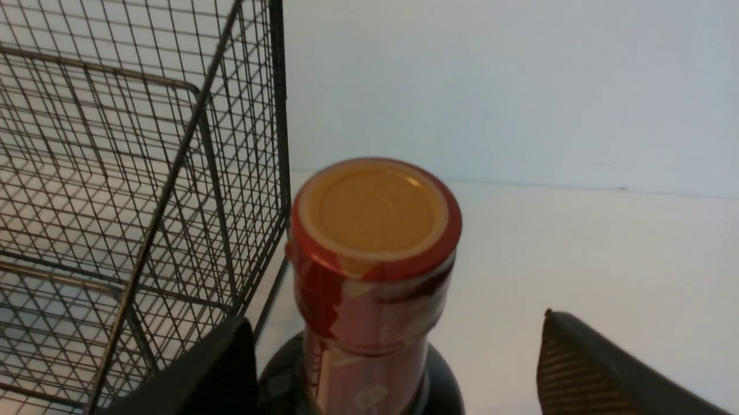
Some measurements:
(1) Guess how far point 667,18 is from the lens.
Solution: Approx. 16 inches.
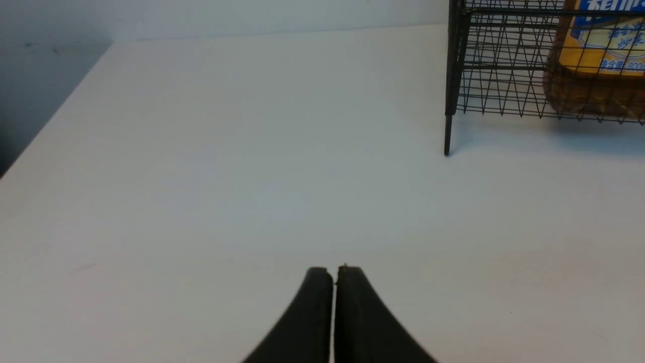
(2) Guess how far point 488,245 is from the lens.
Solution: Approx. 12 inches.
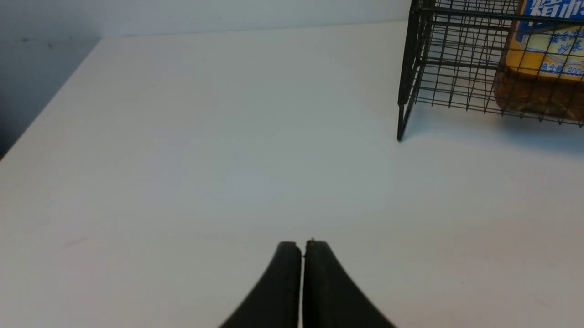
(3) Guess how far point 487,170 is from the lens.
Solution: Approx. 13 inches.
